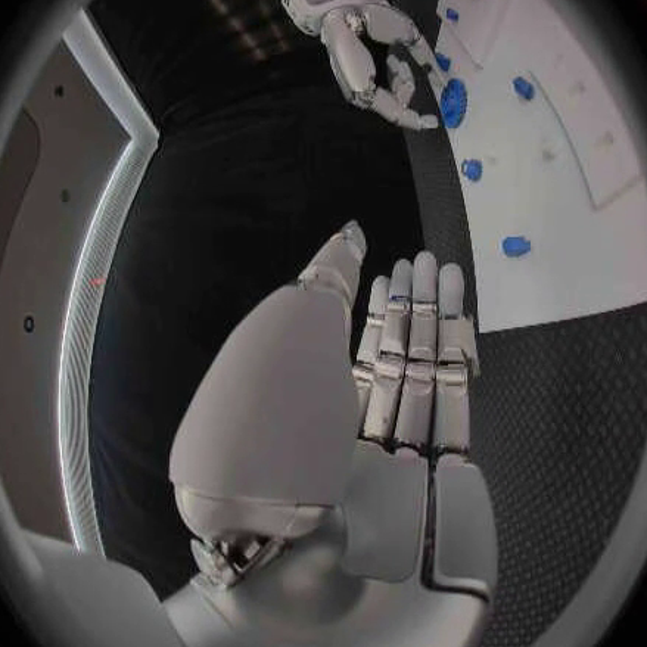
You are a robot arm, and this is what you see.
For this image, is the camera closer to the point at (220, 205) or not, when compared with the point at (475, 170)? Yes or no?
no
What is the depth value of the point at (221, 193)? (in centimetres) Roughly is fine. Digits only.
92
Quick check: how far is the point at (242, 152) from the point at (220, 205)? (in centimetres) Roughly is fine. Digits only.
33
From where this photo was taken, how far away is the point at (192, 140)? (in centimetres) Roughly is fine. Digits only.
113
